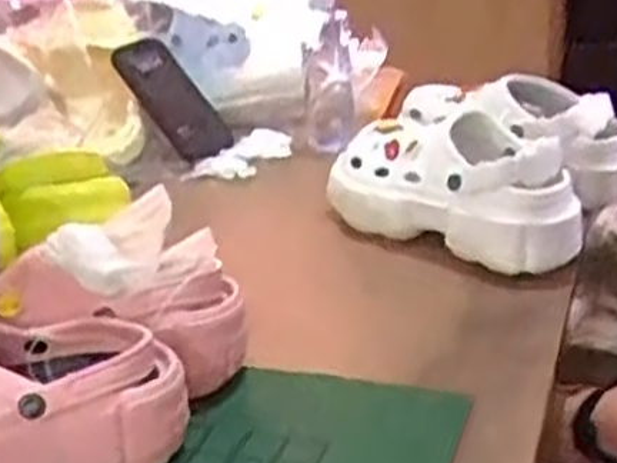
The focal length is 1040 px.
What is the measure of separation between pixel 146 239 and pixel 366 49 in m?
0.659

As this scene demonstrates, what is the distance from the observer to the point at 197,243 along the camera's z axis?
29.62 inches

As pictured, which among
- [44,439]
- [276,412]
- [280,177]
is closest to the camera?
[44,439]

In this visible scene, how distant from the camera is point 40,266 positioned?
0.718 m

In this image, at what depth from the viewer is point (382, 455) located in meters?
0.684

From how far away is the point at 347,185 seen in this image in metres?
0.996

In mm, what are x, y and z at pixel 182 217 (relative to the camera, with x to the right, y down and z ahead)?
(-136, -14, 1135)

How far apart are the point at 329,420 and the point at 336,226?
1.083ft

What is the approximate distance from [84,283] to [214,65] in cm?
64.1

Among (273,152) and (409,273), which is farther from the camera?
(273,152)

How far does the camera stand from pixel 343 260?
3.229 ft

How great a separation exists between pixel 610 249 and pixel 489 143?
300 millimetres

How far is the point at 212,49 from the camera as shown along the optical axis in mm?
1283

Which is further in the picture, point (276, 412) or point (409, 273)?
point (409, 273)

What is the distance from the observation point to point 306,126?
49.97 inches

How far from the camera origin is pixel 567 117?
3.120ft

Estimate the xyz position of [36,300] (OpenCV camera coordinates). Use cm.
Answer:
(-18.5, 4.7, 71.4)

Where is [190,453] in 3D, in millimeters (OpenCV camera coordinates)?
(-81, 152, 709)

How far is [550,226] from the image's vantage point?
875 millimetres

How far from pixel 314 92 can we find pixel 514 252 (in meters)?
0.415

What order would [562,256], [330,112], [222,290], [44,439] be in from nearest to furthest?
[44,439]
[222,290]
[562,256]
[330,112]

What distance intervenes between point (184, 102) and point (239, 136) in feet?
0.235

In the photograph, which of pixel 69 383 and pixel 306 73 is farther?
pixel 306 73
